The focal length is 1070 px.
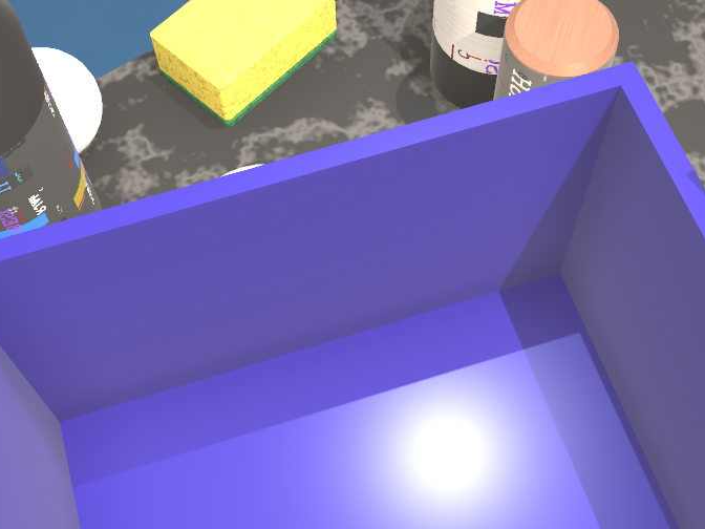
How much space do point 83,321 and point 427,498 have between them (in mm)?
191

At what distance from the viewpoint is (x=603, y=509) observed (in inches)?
20.86

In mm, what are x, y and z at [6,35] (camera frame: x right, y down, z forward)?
(-141, -94, 434)

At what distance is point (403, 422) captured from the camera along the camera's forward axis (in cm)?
55.3

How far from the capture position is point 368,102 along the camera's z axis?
65.1 centimetres

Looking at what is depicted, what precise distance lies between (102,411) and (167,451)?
0.138 feet

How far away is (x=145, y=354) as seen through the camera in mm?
520

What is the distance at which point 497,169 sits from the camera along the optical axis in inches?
18.57

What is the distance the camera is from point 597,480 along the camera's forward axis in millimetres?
537

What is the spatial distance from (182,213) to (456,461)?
20.7 centimetres

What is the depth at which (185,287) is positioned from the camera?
0.475m

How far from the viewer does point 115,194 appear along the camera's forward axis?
0.625 meters

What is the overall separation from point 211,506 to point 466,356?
15.3 cm

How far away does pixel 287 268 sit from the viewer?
1.606 feet

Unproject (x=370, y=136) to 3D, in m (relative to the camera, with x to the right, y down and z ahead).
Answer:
(0.007, -0.052, 0.434)

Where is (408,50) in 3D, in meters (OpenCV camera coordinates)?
(0.035, -0.133, 0.669)

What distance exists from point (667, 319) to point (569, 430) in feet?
0.349
